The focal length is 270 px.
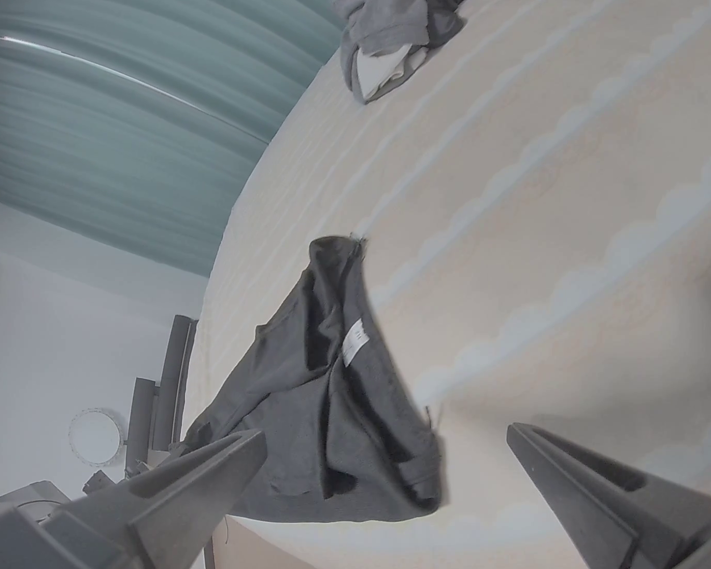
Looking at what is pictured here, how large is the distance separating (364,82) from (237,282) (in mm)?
509

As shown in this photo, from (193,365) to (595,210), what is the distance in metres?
1.15

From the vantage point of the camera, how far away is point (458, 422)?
0.11m

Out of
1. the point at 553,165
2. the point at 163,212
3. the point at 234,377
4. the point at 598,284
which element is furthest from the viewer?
the point at 163,212

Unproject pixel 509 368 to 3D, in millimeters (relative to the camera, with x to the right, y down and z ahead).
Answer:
(67, 37, 103)

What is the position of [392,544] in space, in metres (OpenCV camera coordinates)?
(0.017, 0.144, 0.110)

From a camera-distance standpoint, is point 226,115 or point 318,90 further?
point 226,115

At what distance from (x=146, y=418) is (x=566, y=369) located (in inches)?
103.44

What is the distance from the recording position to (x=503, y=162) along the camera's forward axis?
0.14 meters

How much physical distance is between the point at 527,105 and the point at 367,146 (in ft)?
0.62

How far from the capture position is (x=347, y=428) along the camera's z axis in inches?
5.78

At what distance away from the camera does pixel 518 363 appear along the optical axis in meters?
0.10

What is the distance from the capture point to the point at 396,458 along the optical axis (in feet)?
0.40

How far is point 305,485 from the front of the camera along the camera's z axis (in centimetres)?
16.9

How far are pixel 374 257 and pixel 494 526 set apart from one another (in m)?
0.19

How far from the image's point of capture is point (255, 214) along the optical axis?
2.430 feet

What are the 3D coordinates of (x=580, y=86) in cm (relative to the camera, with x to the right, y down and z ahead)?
(12.8, -11.9, 10.4)

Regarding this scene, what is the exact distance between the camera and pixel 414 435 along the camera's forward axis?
12.4 cm

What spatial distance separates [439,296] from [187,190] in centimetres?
221.9

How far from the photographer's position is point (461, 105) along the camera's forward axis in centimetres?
18.4

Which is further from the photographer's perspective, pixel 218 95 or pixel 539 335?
pixel 218 95

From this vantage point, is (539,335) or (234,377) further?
(234,377)

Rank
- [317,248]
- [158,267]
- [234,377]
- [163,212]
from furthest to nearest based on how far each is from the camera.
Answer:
[158,267] > [163,212] > [234,377] > [317,248]
